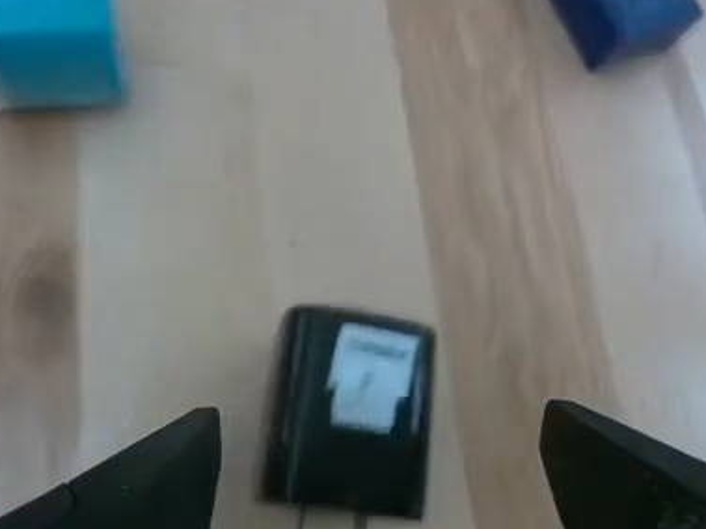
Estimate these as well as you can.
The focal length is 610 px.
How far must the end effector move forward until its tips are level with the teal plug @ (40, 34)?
About 4.4 cm, forward only.
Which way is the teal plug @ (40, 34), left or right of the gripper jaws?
Left for the teal plug @ (40, 34).
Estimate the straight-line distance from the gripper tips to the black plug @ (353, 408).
Close to 0.8 cm.
